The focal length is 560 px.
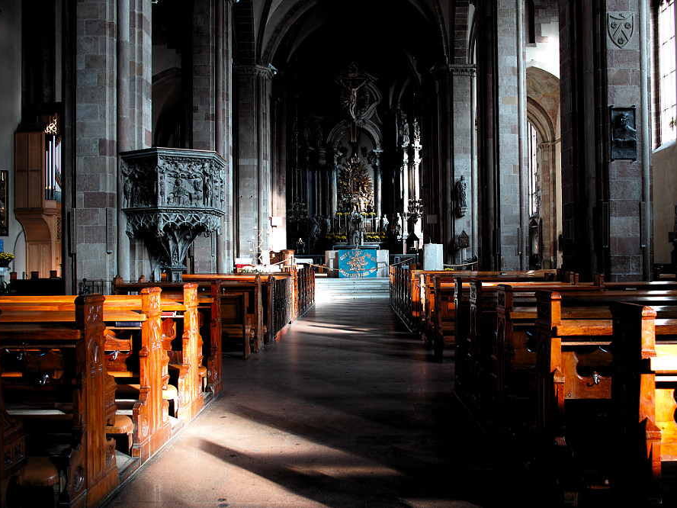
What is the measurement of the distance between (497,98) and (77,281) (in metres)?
9.53

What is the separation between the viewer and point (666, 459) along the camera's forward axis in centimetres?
209

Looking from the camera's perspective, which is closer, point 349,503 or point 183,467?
point 349,503

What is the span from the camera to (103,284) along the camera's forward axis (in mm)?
7554

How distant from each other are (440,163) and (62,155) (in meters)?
13.9

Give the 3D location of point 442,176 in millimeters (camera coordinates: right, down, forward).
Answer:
(3617, -2688, 19340)

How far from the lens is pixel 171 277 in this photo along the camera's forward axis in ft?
27.1

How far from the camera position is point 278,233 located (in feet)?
77.8

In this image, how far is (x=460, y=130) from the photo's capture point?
59.3 feet

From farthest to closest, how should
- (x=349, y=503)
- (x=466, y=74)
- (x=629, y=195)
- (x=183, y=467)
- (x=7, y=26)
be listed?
(x=466, y=74)
(x=7, y=26)
(x=629, y=195)
(x=183, y=467)
(x=349, y=503)

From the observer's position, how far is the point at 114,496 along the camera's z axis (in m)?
2.98

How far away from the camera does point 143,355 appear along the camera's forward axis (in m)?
3.68

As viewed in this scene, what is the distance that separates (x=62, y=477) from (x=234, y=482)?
2.97ft

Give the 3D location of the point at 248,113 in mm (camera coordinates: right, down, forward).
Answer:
(-3150, -4953, 19736)

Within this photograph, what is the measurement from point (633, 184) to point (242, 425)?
604 cm

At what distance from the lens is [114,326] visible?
3.89 m

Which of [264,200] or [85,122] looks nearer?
[85,122]

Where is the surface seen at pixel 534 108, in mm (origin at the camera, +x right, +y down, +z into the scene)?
(8244, -6121, 23392)

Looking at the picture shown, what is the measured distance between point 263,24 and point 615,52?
15.4m

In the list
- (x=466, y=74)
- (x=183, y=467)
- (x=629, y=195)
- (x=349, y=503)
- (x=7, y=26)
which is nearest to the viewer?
(x=349, y=503)

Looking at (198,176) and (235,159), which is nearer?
(198,176)

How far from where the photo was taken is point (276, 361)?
22.6ft

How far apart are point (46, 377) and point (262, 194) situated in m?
16.6
